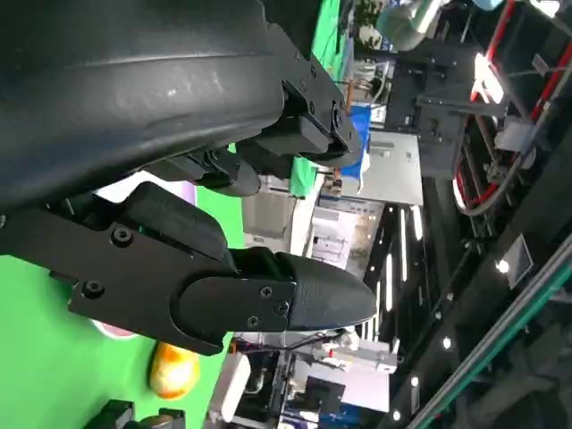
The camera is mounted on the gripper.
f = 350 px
Query: Depth to point (426,123), please. In m, please.
Result: Roughly 2.32 m
Query: From the camera, how far is point (404,140) (m)?
Result: Roughly 1.79 m
Query: Is it the case that point (267,366) is closer to the camera than point (418,180)?
Result: No
Query: Compared with point (355,411), is point (522,86) closer to the camera?
Result: Yes
